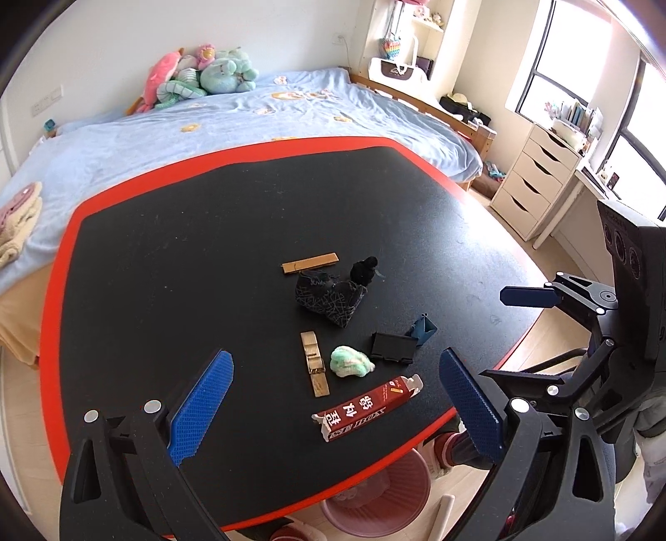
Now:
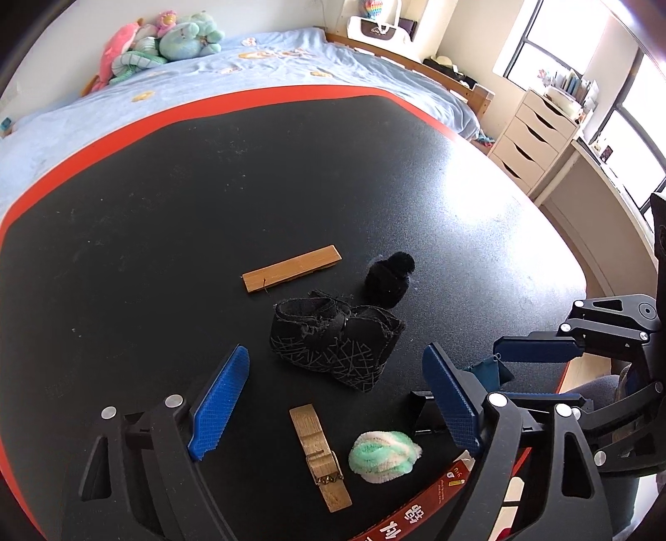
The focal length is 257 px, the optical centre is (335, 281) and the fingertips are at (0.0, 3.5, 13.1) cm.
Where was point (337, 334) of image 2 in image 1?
[329, 290]
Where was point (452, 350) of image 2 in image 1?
[403, 316]
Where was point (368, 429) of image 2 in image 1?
[342, 345]
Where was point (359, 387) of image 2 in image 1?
[339, 322]
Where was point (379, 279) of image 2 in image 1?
[357, 270]
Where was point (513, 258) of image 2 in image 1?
[468, 268]
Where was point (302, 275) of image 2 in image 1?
[315, 267]
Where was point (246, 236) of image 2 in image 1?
[284, 245]
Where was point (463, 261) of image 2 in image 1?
[423, 268]
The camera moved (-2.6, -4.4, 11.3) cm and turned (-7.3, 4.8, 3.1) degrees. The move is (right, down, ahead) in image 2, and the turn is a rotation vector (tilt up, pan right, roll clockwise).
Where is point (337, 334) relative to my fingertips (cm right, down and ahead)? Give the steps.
Match in image 1: (329, 290)
Lens distortion: small
With the camera's turn undone = (329, 290) rotated by (7.3, -4.8, -3.1) degrees = (307, 258)
Disparity in y = 258 − 334 = -76 px
Pixels from centre = 258 − 281 = -23 px
Depth = (focal length × move down − pixels from centre × move ahead) / disparity = (257 × (-4.4) − (-23) × 11.3) / (-76) = (-1130.8 − (-259.9)) / (-76) = -870.9 / (-76) = 11.5 cm
Right of the camera = (x − centre x) × depth / focal length = (337 − 335) × 11.5 / 257 = 0.1 cm
Down from the camera = (y − centre y) × depth / focal length = (334 − 281) × 11.5 / 257 = 2.4 cm
Offset = (right, down, depth) − fingertips = (0.1, 2.4, 11.5) − (0.0, 3.5, 13.1) = (0.1, -1.1, -1.6) cm
Would the fingertips close on that exact spot? maybe
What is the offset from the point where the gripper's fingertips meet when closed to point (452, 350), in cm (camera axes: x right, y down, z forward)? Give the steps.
Match in image 1: (403, 316)
Lens distortion: too large to triangulate
Estimated depth ≈ 14.8 cm
Right of the camera ≈ 7.5 cm
Down from the camera ≈ 4.4 cm
Offset = (right, down, depth) − fingertips = (7.5, 4.4, 14.8) − (0.0, 3.5, 13.1) = (7.5, 0.9, 1.7) cm
Would the fingertips close on that exact spot? no
